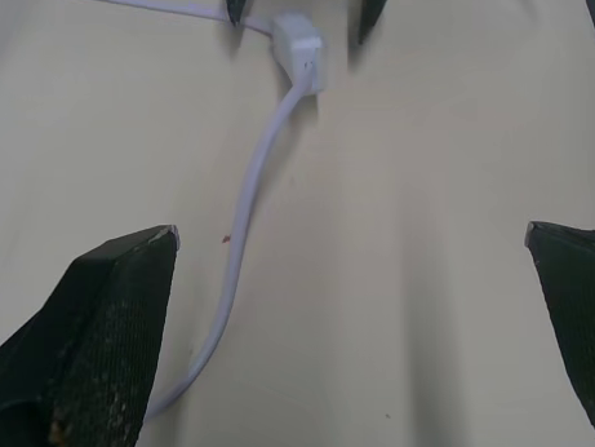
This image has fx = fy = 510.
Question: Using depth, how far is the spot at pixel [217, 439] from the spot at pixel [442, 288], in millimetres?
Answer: about 93 millimetres

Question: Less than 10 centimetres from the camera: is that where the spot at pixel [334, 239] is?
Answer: no

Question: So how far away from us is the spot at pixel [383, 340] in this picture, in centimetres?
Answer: about 17.9 centimetres

